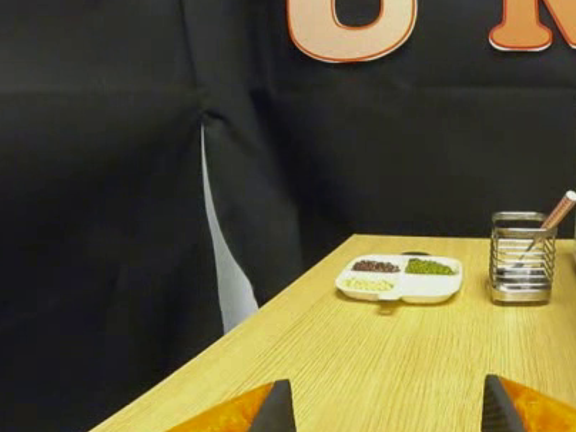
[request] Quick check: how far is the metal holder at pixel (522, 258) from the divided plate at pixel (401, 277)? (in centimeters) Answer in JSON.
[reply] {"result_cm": 16.7}
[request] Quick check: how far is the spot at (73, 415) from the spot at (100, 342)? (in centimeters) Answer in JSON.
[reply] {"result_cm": 17.1}
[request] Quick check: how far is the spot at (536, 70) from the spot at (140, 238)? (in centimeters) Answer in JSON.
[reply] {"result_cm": 83.3}
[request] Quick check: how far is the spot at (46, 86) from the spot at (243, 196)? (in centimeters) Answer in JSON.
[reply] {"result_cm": 54.6}
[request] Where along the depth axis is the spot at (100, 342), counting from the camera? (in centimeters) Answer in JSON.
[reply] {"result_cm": 77.4}
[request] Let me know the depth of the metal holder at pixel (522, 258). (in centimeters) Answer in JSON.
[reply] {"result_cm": 49.4}
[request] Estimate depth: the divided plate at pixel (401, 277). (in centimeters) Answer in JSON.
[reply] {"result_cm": 59.5}
